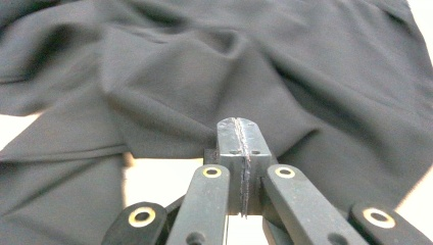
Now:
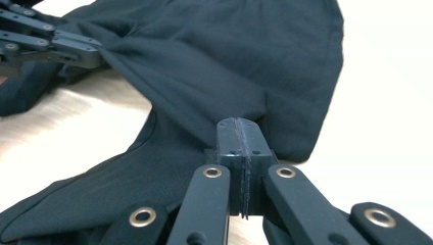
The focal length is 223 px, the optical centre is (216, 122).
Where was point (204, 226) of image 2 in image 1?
on the gripper
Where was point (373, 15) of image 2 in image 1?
out of view
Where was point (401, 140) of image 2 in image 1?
out of view
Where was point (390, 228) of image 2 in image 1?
on the gripper
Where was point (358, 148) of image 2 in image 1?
out of view
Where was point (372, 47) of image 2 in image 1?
out of view
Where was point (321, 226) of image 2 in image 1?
on the gripper
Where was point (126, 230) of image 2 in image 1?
on the gripper
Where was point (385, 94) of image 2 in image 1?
out of view
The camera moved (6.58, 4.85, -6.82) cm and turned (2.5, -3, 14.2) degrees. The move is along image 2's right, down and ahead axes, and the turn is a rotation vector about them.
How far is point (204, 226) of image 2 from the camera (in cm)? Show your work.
Match in image 1: it moves with the camera, so can't triangulate
Depth ≈ 5.0 cm
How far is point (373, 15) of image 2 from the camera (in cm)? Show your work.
Match in image 1: out of view, so can't triangulate
Depth ≈ 27.6 cm
